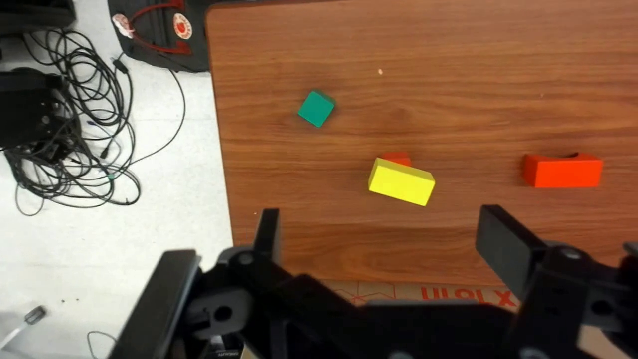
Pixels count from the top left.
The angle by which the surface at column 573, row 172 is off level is 2°.
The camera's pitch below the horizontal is 69°.
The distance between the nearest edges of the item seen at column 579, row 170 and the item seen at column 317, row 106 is 22 centimeters.
